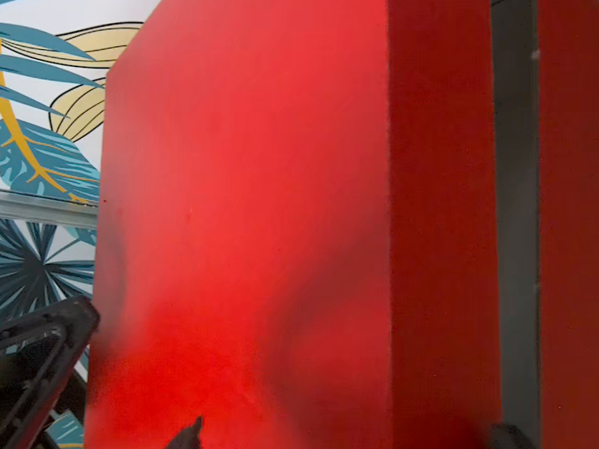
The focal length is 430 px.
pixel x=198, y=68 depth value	168 millimeters
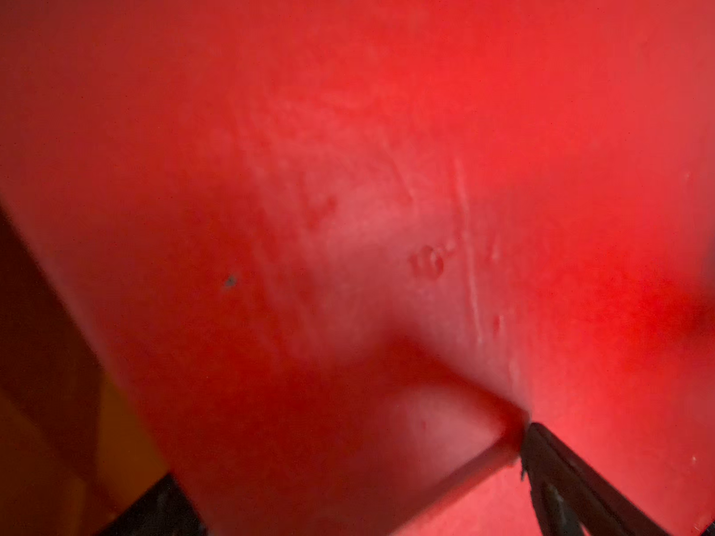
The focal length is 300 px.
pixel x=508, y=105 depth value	60 millimeters
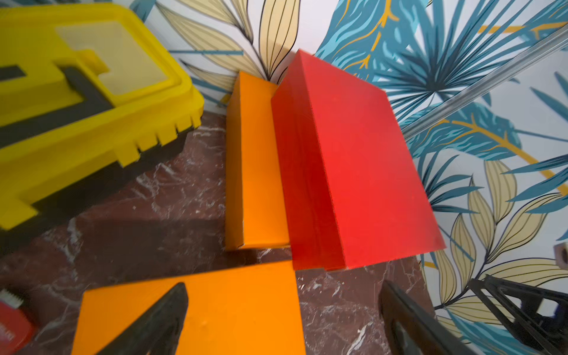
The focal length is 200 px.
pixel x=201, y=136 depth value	455 millimeters
